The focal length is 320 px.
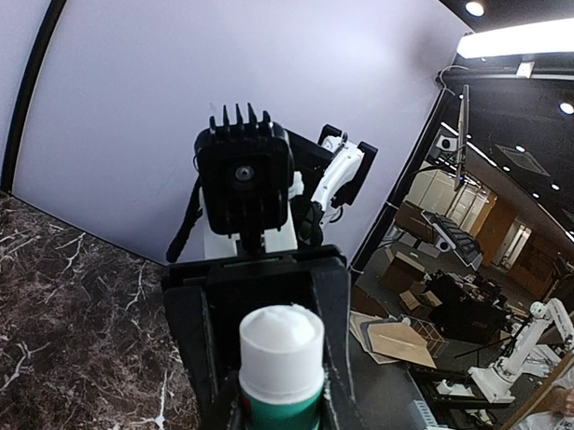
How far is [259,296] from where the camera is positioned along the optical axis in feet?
0.518

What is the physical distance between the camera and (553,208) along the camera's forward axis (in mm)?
4707

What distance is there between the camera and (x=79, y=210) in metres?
0.731

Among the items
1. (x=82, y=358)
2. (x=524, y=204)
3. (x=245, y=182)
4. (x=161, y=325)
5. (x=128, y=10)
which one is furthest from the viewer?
(x=524, y=204)

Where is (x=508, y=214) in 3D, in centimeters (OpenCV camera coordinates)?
(395.0, -1.1, 479.2)

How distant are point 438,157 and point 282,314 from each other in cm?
82.5

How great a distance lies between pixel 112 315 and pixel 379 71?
2.583 ft

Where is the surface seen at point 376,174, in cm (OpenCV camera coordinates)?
(22.8, -10.2, 79.2)

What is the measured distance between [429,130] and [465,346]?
10.816ft

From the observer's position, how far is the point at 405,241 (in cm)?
85.3

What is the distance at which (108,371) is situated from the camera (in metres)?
0.393

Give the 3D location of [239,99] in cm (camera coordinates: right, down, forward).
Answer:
(-10.8, -26.5, 69.6)

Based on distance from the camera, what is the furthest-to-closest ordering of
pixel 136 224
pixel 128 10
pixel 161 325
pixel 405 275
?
pixel 405 275
pixel 136 224
pixel 128 10
pixel 161 325

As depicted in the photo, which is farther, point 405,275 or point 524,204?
point 524,204

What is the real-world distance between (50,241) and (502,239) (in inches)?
239.67

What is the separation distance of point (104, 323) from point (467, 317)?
11.813ft

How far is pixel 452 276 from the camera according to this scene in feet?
10.989

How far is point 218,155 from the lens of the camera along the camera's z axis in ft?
0.400

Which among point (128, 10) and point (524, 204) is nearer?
point (128, 10)

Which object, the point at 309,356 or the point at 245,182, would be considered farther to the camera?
the point at 245,182

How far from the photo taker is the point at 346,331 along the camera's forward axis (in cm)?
13.0

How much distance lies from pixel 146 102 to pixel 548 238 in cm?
613.7

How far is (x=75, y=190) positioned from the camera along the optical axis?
714 millimetres
